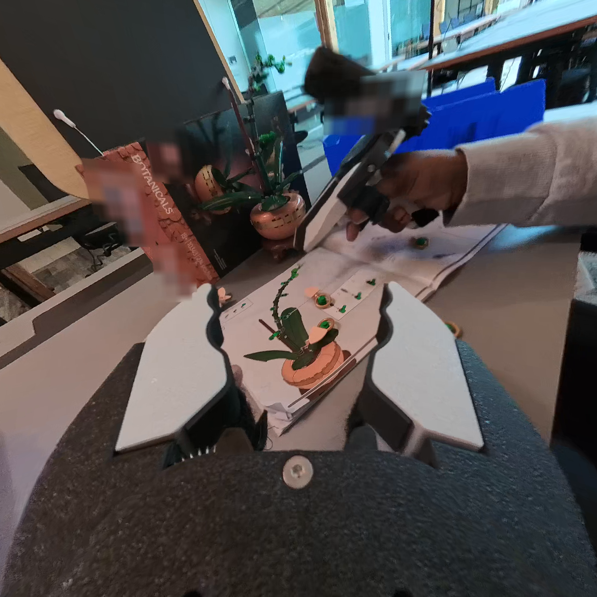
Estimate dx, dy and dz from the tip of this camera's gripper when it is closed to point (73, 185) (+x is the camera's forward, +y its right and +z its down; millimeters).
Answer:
(183, -294, -139)

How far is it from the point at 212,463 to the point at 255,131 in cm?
35.7

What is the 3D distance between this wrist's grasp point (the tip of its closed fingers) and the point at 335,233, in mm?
254

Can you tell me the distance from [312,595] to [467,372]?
6.5 cm

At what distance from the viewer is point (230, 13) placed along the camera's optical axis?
4301 millimetres

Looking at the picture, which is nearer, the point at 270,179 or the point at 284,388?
the point at 284,388

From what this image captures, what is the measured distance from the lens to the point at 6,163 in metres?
3.37

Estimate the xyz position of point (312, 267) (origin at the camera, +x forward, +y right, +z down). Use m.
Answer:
(0.337, 0.019, -0.041)

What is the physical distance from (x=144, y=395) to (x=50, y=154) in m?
0.42

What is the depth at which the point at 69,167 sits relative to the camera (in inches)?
12.75

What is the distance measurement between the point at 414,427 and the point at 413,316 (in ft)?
0.15

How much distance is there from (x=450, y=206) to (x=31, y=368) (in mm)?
562

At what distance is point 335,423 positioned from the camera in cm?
18.0

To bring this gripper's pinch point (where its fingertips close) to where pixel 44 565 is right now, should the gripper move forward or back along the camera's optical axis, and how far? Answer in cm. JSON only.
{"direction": "back", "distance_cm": 10.2}

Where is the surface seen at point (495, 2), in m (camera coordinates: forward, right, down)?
(4.007, 3.151, -4.743)

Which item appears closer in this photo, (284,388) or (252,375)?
(284,388)

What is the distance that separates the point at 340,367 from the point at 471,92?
1.820ft

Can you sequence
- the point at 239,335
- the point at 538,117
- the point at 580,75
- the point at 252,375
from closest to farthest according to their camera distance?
the point at 252,375, the point at 239,335, the point at 538,117, the point at 580,75

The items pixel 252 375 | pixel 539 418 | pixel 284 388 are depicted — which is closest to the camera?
pixel 539 418

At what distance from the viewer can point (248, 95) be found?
1.002 feet

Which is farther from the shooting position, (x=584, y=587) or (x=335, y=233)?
(x=335, y=233)

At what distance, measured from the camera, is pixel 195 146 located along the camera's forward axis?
1.032ft

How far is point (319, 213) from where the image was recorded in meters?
0.24

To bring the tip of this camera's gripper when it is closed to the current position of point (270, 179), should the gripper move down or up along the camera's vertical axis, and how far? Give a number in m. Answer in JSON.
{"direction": "up", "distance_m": 0.161}

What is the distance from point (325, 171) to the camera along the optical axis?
0.68 meters

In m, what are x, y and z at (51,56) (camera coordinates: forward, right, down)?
(0.305, -0.300, -0.295)

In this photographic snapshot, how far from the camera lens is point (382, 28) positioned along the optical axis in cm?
463.2
